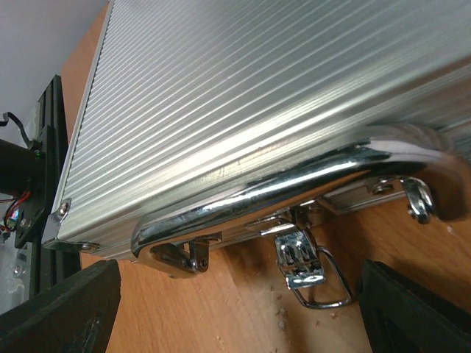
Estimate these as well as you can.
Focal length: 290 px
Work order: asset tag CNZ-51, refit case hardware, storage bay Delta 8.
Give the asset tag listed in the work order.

CNZ-51

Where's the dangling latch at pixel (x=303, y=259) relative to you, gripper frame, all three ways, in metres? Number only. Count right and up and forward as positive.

[0.021, 0.007, 0.001]

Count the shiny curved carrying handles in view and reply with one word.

One

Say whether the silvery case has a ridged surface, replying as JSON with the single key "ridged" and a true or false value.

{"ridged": true}

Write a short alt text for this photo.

Ridged metal case with chrome handle

